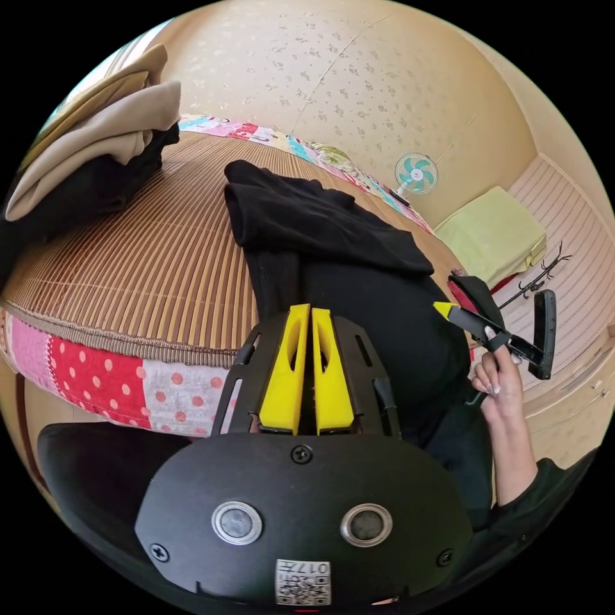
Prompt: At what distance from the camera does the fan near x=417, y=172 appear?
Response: 106.6 cm.

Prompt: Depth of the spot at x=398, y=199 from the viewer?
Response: 127.2 cm.

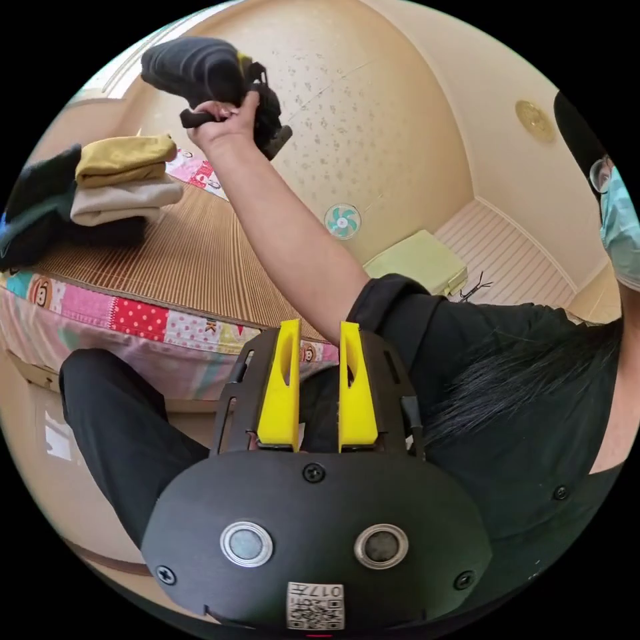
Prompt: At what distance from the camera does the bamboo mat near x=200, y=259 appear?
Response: 43.9 cm.

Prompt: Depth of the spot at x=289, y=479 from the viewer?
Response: 4.3 cm.

